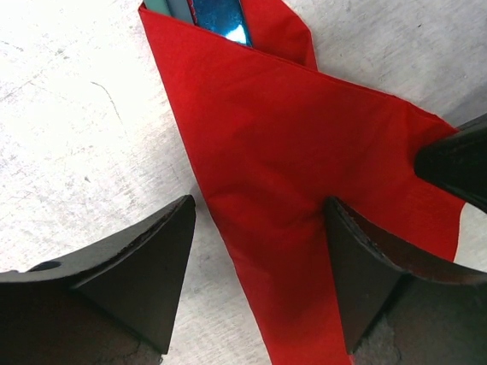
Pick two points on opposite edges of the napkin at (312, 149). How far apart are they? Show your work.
Real span: about 9.6 cm
Edge pixels: (203, 195), (416, 107)
Apparent span = sqrt((416 - 203)^2 + (195 - 107)^2) = 230 px
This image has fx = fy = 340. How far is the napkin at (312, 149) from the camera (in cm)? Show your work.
Distance = focal length * real span / apparent span = 340 * 9.6 / 230 = 14.2 cm
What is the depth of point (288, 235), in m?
0.148
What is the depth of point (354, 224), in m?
0.106
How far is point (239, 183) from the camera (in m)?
0.140
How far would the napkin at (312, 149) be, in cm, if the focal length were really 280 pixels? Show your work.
Distance = focal length * real span / apparent span = 280 * 9.6 / 230 = 11.7 cm
